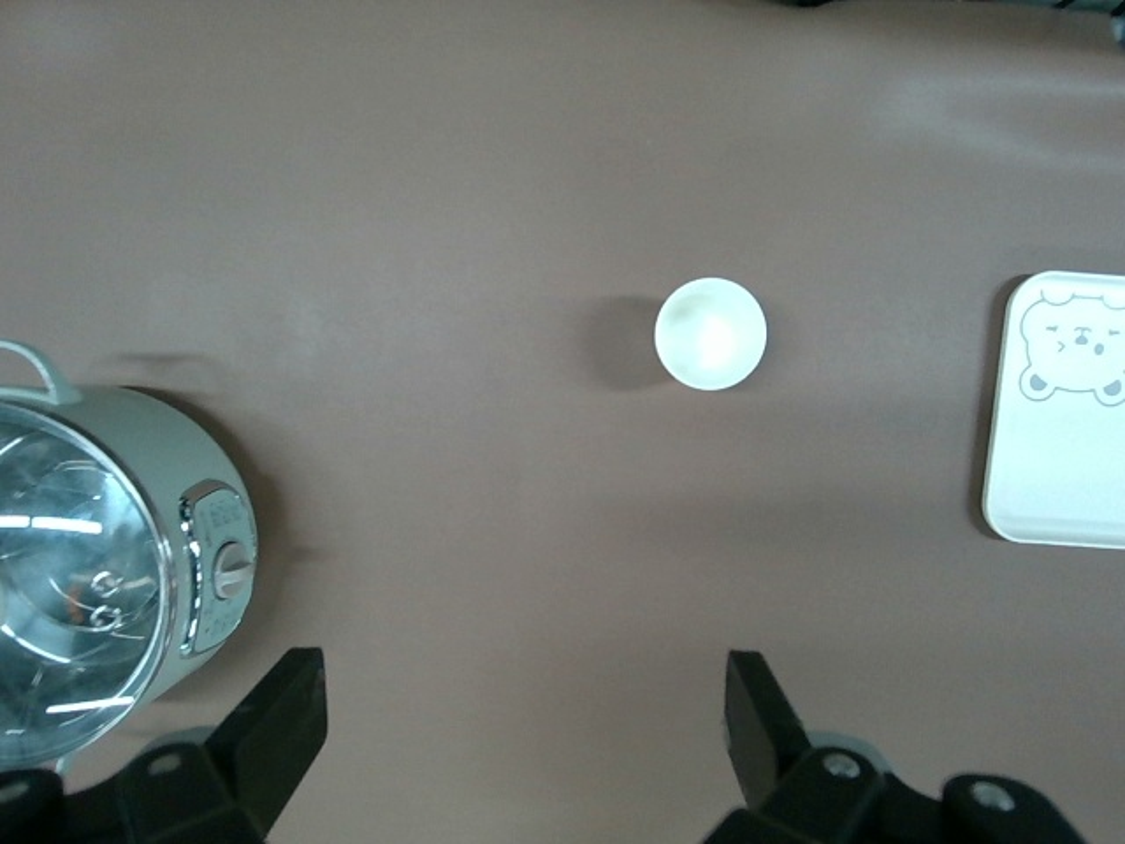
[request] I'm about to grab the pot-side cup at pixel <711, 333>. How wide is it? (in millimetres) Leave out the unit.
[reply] 79
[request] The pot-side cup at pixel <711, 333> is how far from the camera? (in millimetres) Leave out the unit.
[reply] 485
